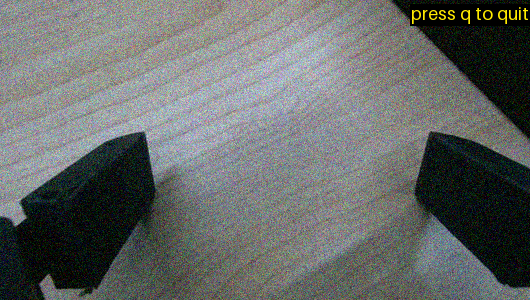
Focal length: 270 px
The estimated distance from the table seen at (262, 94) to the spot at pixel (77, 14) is 0.10 m.
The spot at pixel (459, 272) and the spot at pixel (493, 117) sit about 0.06 m from each other.
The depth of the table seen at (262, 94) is 0.11 m.
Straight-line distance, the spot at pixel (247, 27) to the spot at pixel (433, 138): 0.09 m.
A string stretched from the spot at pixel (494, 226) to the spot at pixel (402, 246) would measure 0.03 m.
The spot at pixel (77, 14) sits 0.13 m from the camera.
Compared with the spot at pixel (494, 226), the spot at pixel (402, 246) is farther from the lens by 0.03 m.
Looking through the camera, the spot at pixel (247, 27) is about 0.12 m away.
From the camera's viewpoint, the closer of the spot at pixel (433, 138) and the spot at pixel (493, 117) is the spot at pixel (433, 138).
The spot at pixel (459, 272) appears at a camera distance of 0.09 m.
